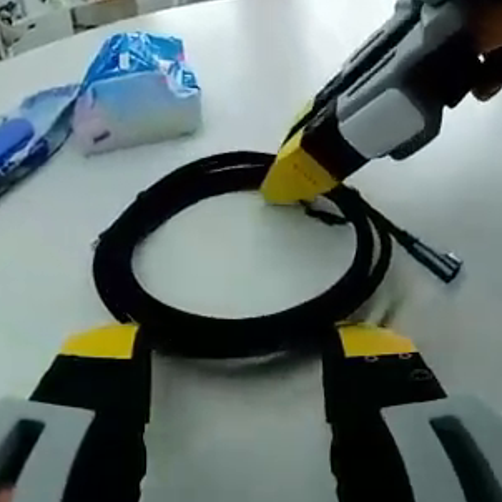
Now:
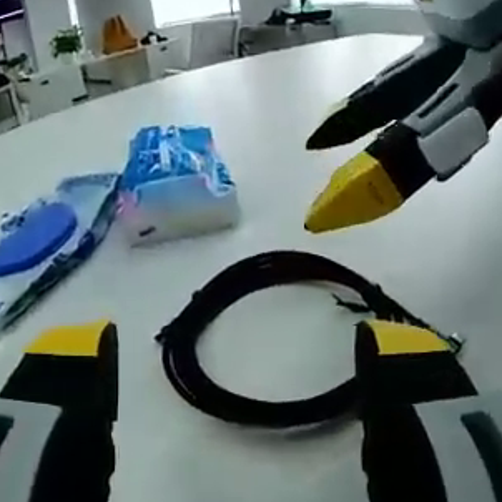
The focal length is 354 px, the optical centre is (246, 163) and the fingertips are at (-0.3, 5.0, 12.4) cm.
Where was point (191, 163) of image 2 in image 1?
[153, 63]
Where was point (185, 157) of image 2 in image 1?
[146, 56]
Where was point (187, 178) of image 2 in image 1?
[145, 75]
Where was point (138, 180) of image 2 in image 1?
[94, 79]
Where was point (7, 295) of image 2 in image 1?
out of view
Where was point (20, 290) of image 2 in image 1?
out of view
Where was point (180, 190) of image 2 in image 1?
[137, 88]
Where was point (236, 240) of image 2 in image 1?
[194, 148]
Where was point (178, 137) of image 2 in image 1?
[143, 40]
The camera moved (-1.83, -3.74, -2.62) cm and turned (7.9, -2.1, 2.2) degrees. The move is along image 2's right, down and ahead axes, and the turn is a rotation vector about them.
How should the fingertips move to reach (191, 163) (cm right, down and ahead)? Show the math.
Same point in image 1: (153, 63)
Lens distortion: too large to triangulate
Depth by eye ~ 30.1 cm
Right of the camera = (x - centre x) * depth / focal length = (191 - 246) * 30.1 / 354 = -4.7 cm
Down from the camera = (y - centre y) * depth / focal length = (163 - 163) * 30.1 / 354 = 0.0 cm
From the fingertips = (right, down, depth) - fingertips = (-4.7, 0.0, 30.1) - (-0.3, 5.0, 12.4) = (-4.4, -5.0, 17.7) cm
Between the fingers? no
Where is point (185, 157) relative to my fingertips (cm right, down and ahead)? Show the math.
Same point in image 1: (146, 56)
Lens distortion: too large to triangulate
Depth by eye ~ 30.3 cm
Right of the camera = (x - centre x) * depth / focal length = (185 - 246) * 30.3 / 354 = -5.2 cm
Down from the camera = (y - centre y) * depth / focal length = (157 - 163) * 30.3 / 354 = -0.5 cm
From the fingertips = (right, down, depth) - fingertips = (-5.2, -0.5, 30.3) - (-0.3, 5.0, 12.4) = (-4.9, -5.5, 17.9) cm
Between the fingers? no
